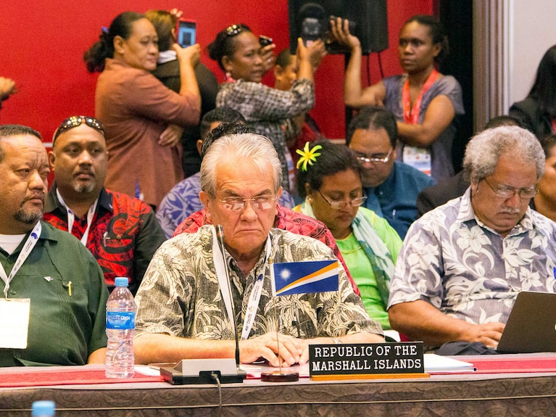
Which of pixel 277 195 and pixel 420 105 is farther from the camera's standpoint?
pixel 420 105

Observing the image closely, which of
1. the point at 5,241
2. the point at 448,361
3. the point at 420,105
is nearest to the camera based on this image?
the point at 448,361

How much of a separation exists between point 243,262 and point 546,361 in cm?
99

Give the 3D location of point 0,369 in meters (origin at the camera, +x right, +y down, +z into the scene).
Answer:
(-0.75, 0.44, 4.19)

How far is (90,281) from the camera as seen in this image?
5485mm

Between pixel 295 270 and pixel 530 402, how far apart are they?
2.36 ft

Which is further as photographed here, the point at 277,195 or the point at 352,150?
the point at 352,150

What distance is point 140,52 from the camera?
8862 millimetres

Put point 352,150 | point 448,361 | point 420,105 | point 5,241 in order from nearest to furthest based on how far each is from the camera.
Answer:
1. point 448,361
2. point 5,241
3. point 352,150
4. point 420,105

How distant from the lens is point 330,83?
11491 mm

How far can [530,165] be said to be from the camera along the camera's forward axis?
6109mm

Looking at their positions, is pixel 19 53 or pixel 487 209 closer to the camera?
pixel 487 209

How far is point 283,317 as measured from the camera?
469cm

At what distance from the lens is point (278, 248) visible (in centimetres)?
486

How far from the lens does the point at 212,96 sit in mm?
9374

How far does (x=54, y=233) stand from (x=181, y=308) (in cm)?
99

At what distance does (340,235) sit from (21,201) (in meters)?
2.44

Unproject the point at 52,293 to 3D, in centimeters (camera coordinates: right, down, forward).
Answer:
(-77, 29, 528)

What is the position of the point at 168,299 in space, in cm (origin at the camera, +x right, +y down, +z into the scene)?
(-33, 27, 462)

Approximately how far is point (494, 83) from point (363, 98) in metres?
0.88

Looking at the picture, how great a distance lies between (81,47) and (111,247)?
3.83 meters

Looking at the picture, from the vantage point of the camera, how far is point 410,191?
867 cm

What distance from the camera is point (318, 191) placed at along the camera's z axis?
7.41 metres
